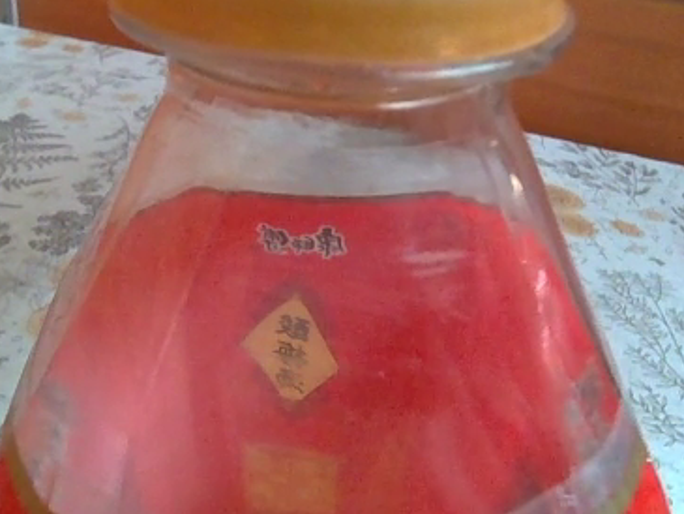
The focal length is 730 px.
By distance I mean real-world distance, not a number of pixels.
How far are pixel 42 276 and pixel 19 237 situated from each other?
0.134 ft

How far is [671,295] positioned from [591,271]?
47mm

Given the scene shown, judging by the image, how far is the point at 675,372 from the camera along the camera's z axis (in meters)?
0.37

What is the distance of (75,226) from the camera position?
0.40 m

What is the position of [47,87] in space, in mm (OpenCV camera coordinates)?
(-236, -136, 573)

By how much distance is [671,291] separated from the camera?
43.8cm

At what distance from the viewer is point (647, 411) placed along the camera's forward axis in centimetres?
34.0

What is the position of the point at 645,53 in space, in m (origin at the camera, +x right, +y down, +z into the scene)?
(0.262, -0.176, 0.636)

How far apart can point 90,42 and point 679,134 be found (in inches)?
21.71

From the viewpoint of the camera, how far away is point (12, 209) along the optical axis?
0.41 meters

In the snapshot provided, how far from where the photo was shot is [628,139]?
2.210 ft

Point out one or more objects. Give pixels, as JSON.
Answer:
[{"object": "red bottle", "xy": [328, 413]}]

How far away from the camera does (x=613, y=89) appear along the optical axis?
0.66 m

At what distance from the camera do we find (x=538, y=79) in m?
0.66

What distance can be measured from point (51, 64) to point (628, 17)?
1.631ft
